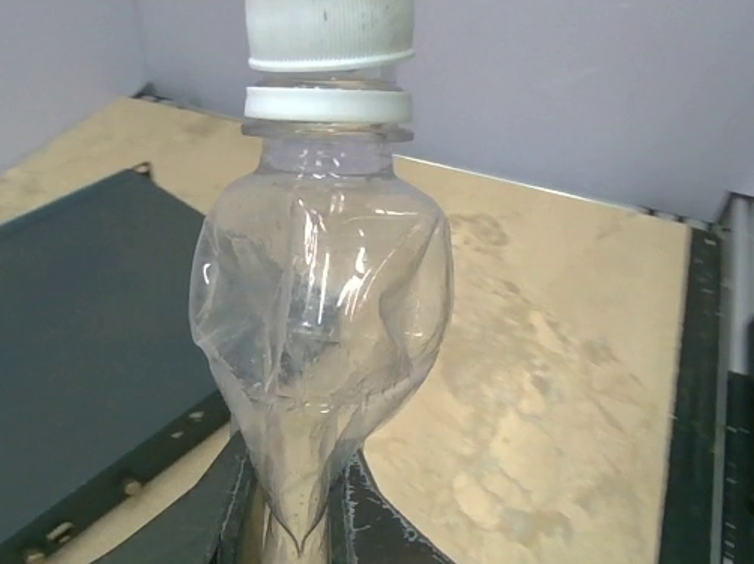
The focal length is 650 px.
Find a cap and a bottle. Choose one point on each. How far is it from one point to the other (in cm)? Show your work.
Cap: at (323, 24), depth ≈ 10.4 cm
Bottle: at (323, 288), depth ≈ 11.2 cm
Offset in the image plane ≈ 4.2 cm
Depth offset = 11.2 − 10.4 = 0.8 cm
Total distance = √(offset in the image plane² + depth offset²) = √(4.2² + 0.8²) = 4.3 cm
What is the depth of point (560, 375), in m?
0.510
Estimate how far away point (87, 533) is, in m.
0.412
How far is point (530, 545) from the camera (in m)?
0.411
